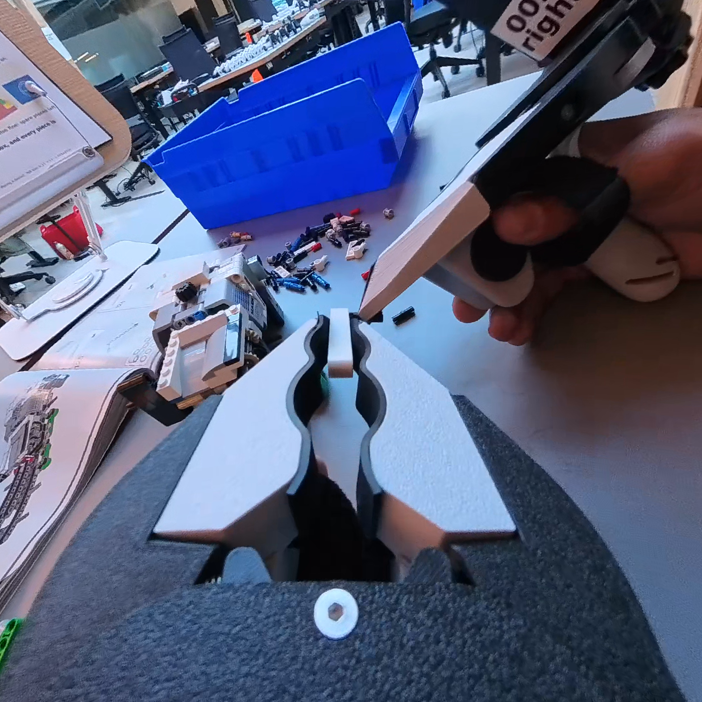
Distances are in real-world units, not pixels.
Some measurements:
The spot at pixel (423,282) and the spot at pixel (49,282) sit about 158.1 in from each other.
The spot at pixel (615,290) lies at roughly 8.3 in from the camera.
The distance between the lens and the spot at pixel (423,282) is 10.6 in.
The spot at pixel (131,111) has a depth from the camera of 160.2 in.
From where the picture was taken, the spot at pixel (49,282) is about 124.1 in away.
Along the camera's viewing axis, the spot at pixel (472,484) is 2.9 in out.
